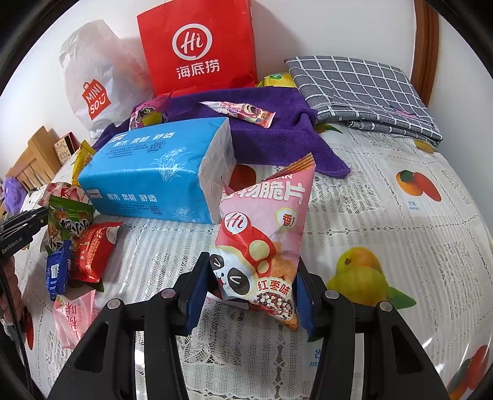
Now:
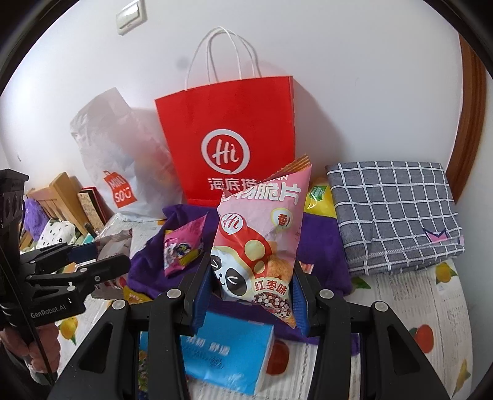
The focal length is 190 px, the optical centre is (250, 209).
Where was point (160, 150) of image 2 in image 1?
[135, 62]
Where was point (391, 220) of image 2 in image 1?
[353, 92]
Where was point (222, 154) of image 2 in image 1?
[189, 43]
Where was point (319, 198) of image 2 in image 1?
[279, 78]
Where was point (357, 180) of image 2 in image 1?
[314, 66]
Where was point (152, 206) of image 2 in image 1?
[125, 105]
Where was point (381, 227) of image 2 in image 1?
[343, 94]
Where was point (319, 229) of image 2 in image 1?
[279, 94]
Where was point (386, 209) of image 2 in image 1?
[346, 85]
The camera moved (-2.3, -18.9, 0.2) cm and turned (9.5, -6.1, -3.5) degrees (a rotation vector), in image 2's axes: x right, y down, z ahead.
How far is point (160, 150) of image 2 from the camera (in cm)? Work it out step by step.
Same point in image 1: (135, 62)
Lens distortion: too large to triangulate
Depth by eye: about 37.5 cm
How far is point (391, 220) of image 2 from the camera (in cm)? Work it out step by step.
Same point in image 1: (353, 92)
Lens distortion: too large to triangulate
Depth by eye: about 28.6 cm
